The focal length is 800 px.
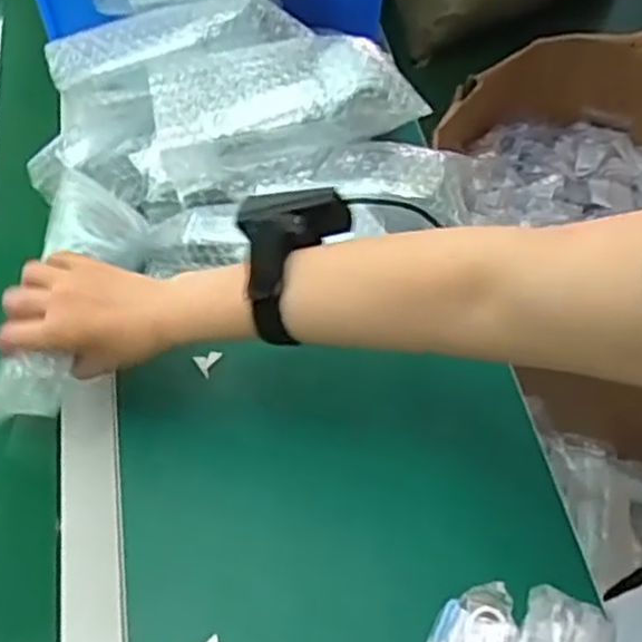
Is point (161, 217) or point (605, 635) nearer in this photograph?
point (605, 635)

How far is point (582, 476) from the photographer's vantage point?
1.178m

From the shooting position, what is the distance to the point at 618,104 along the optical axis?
137.9 cm

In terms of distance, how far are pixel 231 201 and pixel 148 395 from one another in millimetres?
176

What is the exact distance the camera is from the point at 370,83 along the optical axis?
62.9cm

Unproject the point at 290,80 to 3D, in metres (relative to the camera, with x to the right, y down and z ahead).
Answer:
(-0.025, -0.191, 0.631)

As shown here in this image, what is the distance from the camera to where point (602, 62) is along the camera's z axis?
1324mm

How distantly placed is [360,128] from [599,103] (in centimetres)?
86.6

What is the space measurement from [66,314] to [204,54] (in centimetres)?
26.3

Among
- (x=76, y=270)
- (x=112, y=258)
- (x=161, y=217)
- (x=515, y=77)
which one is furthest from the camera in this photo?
(x=515, y=77)

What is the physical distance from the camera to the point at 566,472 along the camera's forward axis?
3.878ft

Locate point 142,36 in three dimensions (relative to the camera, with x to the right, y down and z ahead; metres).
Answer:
(-0.144, -0.228, 0.625)

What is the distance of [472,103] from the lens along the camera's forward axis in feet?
4.294

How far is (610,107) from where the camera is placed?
1.390m

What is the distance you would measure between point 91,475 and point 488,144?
1021 mm

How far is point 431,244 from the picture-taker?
42.1 cm

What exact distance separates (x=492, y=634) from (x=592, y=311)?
235 millimetres

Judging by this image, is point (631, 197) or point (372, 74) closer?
point (372, 74)

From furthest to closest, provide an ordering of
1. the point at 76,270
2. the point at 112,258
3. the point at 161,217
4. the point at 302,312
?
the point at 161,217, the point at 112,258, the point at 76,270, the point at 302,312

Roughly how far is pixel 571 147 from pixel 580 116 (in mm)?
55

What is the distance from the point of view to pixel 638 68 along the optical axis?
1330 mm

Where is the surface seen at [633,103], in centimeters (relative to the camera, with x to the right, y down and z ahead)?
(50.6, -35.8, 137.3)
